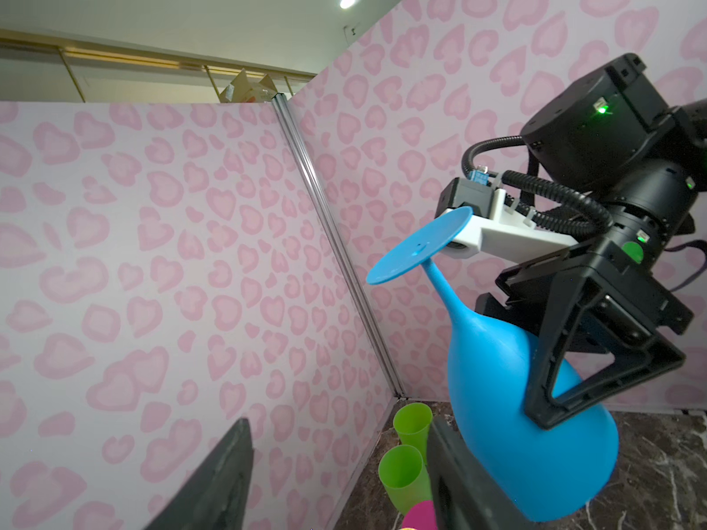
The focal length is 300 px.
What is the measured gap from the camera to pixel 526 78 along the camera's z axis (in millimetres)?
611

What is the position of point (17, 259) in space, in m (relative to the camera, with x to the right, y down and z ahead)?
(-0.476, -0.008, 0.392)

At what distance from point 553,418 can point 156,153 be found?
0.71 metres

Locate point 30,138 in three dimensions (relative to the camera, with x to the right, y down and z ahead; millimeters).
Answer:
(-500, -183, 429)

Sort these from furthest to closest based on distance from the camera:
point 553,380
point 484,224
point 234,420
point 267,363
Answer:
point 267,363 > point 234,420 > point 484,224 > point 553,380

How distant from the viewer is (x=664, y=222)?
0.689ft

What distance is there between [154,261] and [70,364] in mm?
191

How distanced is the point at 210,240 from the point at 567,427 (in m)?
0.64

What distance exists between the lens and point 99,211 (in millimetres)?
482

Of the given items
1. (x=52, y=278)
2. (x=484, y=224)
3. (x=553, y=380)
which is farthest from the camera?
(x=52, y=278)

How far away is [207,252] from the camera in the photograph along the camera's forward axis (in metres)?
0.62

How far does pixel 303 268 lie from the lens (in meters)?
0.82

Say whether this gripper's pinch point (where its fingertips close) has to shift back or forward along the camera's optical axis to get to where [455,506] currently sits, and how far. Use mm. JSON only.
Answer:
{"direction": "back", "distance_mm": 18}

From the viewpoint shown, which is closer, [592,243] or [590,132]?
[592,243]

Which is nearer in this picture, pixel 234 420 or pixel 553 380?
pixel 553 380

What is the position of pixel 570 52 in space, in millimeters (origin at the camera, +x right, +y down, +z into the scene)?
(398, -366, 570)

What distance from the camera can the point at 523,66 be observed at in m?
0.61

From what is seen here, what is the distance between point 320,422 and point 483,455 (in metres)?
0.64

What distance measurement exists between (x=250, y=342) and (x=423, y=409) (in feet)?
1.31

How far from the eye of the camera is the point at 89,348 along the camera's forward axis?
43.3 centimetres

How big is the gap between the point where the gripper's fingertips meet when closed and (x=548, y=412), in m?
0.14

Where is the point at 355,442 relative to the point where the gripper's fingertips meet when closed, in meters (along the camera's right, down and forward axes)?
(0.010, 0.409, 0.729)

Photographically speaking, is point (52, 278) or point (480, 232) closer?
point (480, 232)

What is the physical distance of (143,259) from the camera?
519mm

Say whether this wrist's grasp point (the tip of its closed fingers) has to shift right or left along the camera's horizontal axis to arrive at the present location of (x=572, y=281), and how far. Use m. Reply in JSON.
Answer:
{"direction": "right", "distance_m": 0.127}

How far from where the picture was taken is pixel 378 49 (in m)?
0.71

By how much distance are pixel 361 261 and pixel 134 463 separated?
679 millimetres
